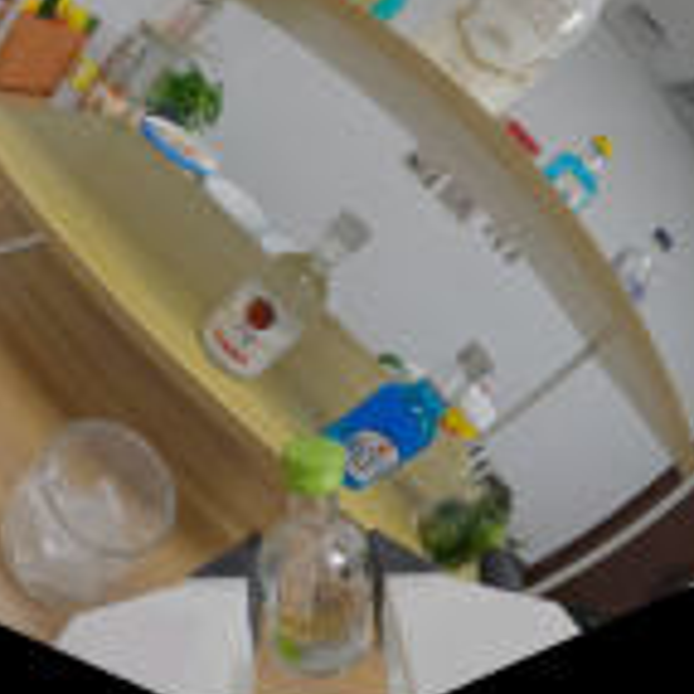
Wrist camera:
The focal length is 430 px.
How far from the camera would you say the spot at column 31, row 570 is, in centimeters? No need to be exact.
Approximately 14 centimeters
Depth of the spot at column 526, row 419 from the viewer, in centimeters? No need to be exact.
Approximately 220 centimeters
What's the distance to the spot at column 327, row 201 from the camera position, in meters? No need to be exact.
Approximately 1.92 meters
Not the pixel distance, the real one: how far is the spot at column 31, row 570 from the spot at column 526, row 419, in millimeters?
Approximately 2383 millimeters
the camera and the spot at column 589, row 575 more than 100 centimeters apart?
Yes
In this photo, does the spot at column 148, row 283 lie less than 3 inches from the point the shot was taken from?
No
